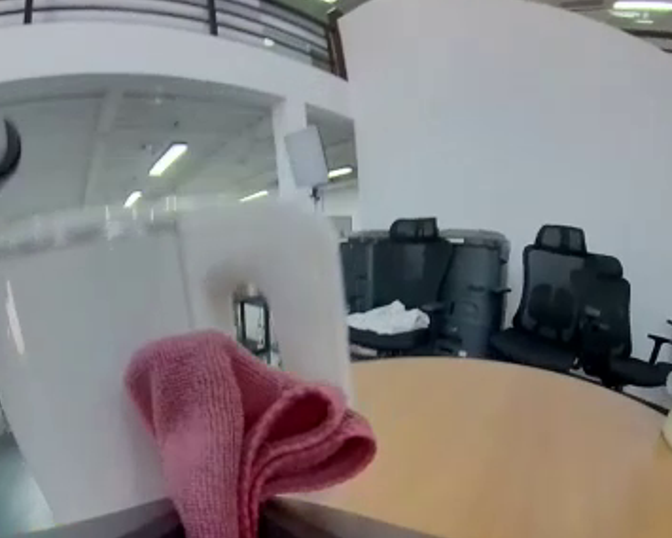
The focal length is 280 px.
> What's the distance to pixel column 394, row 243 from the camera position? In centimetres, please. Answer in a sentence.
The distance between the lens and pixel column 394, row 243 is 235.9 centimetres.
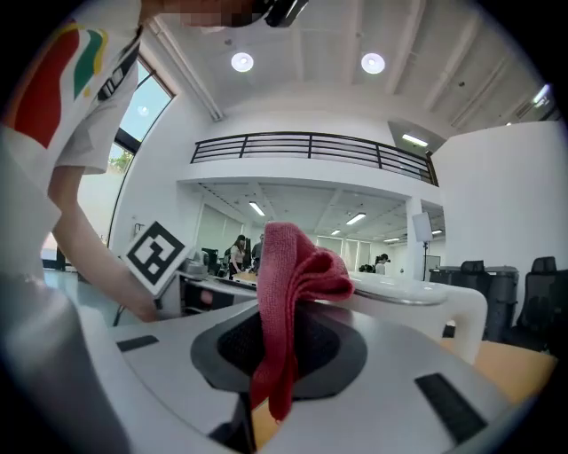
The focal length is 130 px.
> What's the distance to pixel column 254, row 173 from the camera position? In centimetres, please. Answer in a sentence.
The distance between the lens and pixel column 254, row 173 is 250.2 centimetres.
